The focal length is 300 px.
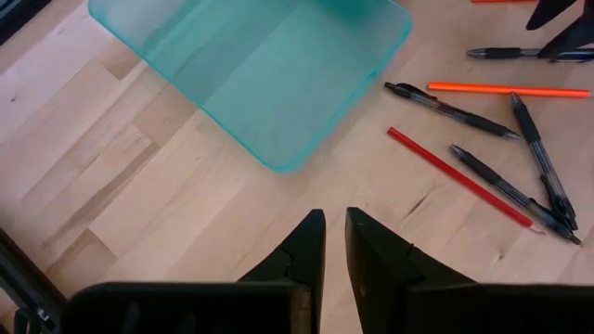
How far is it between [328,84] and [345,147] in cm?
7.3

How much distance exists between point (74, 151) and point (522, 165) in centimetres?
46.9

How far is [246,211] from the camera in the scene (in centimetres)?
30.1

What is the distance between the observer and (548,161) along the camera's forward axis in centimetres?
29.3

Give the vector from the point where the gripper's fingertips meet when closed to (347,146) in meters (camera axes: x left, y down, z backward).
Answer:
(-0.039, -0.043, -0.200)

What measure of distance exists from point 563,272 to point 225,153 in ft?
1.13

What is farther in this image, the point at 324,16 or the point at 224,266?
the point at 324,16

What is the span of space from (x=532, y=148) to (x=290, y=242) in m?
0.33

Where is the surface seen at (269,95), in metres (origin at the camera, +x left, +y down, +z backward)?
(0.033, -0.081, -0.325)

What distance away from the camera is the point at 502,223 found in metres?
0.29

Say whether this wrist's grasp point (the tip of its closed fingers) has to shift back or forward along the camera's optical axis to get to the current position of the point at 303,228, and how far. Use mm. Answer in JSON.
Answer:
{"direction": "back", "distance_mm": 24}

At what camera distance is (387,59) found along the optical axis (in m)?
0.33

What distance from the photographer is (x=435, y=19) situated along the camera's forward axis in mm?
335

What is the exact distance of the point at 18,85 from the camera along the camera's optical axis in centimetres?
34.2

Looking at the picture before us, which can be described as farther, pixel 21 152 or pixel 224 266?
pixel 21 152

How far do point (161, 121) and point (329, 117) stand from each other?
0.18 meters

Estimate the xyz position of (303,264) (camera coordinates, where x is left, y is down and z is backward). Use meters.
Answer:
(-0.001, 0.021, -0.065)

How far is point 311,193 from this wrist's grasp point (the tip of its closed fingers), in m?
0.19

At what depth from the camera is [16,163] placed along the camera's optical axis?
32.3 centimetres

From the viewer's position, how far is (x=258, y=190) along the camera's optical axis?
12.00 inches

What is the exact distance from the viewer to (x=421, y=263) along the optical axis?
6.4cm

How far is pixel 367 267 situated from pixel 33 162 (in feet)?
1.30

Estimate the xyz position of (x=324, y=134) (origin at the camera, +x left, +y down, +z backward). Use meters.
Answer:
(-0.026, -0.036, -0.314)

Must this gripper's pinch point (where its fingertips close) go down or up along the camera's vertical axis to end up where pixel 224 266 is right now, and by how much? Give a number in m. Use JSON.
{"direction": "down", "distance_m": 0.075}
